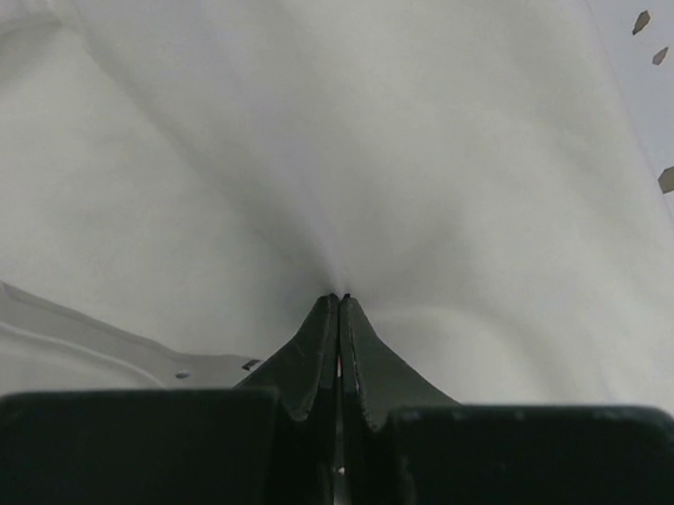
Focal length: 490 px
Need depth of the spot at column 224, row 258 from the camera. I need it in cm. 14.1 centimetres or so.
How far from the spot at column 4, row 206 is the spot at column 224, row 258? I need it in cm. Roughly 5.7 centimetres in a straight line.
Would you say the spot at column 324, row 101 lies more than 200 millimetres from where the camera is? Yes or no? No
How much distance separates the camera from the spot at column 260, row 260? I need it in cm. That's 14.3 centimetres.
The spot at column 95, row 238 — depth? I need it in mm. I'd estimate 134 millimetres.
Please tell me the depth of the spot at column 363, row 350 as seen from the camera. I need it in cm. Maybe 9.8 centimetres.
